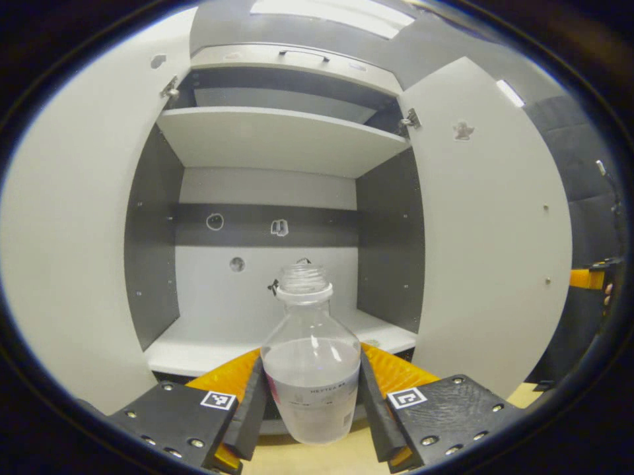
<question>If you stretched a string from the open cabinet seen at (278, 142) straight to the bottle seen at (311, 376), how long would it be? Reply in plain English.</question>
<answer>Straight line: 45.9 cm.</answer>
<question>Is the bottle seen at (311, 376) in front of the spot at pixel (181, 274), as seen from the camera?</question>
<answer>Yes.</answer>
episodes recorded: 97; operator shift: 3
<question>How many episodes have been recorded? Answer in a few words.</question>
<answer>97 episodes</answer>
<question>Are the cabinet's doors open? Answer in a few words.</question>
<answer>Yes, they are open.</answer>
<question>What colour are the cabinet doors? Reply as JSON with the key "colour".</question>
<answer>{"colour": "white"}</answer>
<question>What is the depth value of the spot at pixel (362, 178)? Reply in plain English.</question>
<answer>That's 60.8 cm.</answer>
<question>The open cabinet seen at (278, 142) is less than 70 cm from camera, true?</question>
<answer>Yes.</answer>
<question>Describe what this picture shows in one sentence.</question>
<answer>A gripper with two black-and-orange fingers holds a clear, uncapped bottle in front of an open white and grey cabinet.</answer>
